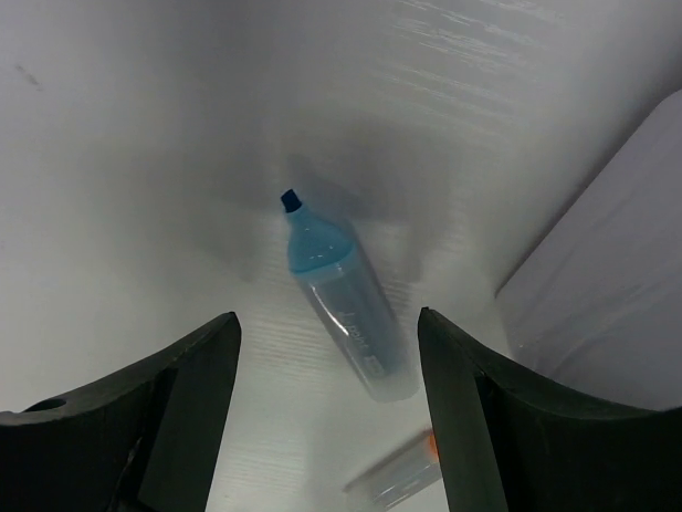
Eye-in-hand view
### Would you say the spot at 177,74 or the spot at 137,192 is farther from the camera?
Farther: the spot at 137,192

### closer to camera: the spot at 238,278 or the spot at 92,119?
Pretty sure it's the spot at 92,119.

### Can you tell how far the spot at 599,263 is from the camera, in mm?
115 millimetres from the camera.

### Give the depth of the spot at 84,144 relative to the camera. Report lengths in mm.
Somewhere near 131 millimetres.

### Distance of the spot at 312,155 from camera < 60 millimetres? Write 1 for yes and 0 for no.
0

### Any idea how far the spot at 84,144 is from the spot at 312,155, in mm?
Just about 68 millimetres.

